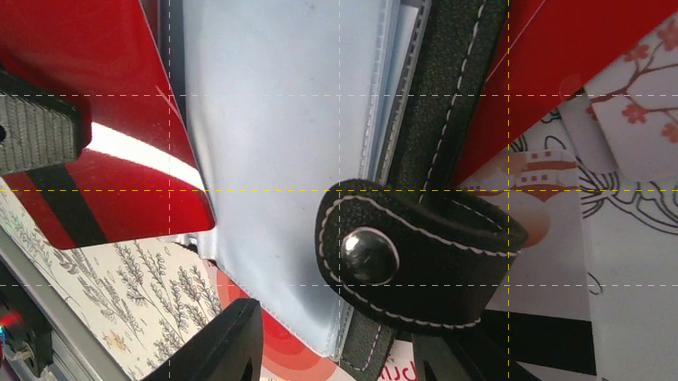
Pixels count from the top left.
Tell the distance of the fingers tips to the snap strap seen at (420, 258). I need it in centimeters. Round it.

4

